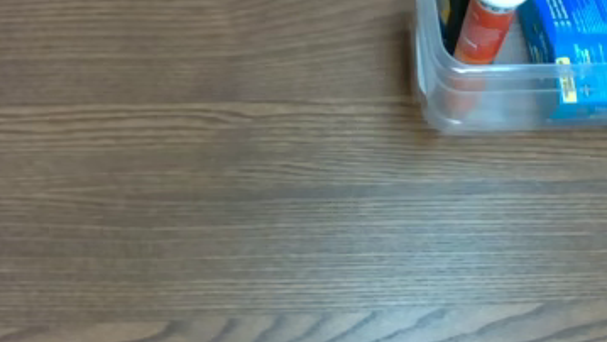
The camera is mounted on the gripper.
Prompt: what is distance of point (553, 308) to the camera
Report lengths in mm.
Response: The camera is 356 mm from point (553, 308).

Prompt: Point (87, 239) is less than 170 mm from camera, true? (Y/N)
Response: N

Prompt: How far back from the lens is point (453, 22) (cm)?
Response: The camera is 37.7 cm from point (453, 22).

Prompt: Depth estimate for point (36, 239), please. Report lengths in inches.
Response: Point (36, 239) sits about 15.5 in away.

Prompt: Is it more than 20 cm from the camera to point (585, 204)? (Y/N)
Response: Y

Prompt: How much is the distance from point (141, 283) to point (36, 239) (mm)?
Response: 79 mm or so.

